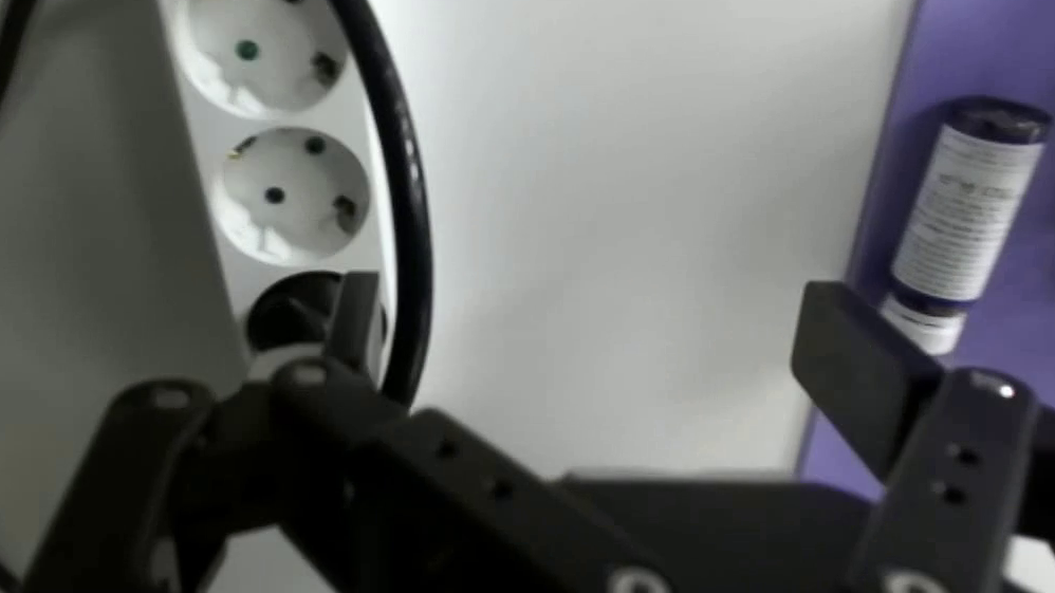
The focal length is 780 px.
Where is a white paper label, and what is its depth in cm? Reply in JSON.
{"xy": [978, 177], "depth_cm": 21.5}
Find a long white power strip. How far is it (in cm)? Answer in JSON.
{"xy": [269, 78], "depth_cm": 20.0}
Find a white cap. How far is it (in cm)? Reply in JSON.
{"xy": [931, 330], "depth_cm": 23.9}
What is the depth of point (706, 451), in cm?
29.5
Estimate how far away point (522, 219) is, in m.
0.251
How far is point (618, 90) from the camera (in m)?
0.230
